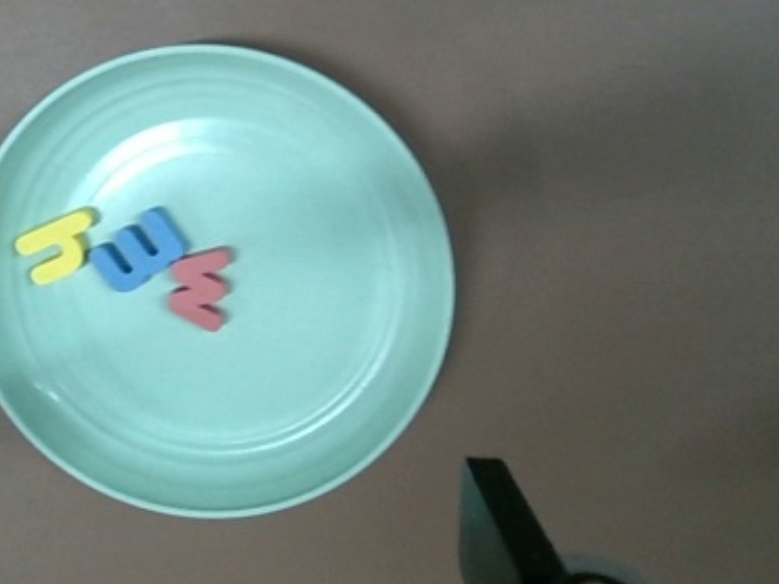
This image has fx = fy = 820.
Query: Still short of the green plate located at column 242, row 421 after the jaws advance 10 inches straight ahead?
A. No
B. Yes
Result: A.
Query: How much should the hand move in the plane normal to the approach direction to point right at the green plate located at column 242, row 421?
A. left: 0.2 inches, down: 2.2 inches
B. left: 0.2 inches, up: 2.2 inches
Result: A.
